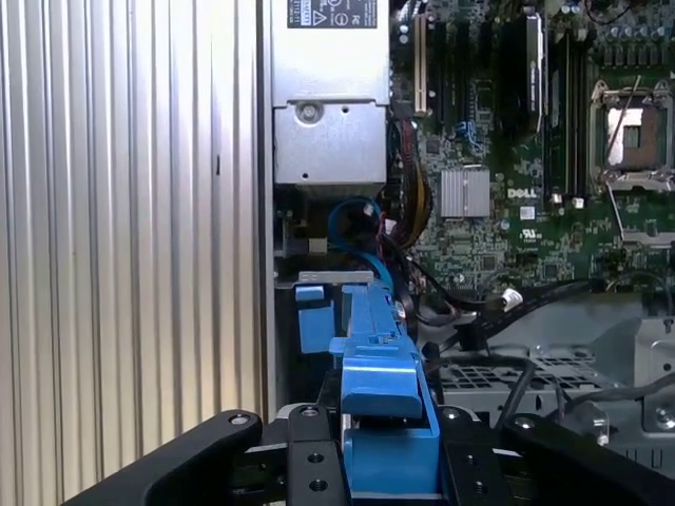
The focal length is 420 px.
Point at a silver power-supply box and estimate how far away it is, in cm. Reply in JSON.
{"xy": [329, 42], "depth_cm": 22.9}
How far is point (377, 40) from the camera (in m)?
0.229
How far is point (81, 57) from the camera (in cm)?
39.1
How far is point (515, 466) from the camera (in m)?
0.104
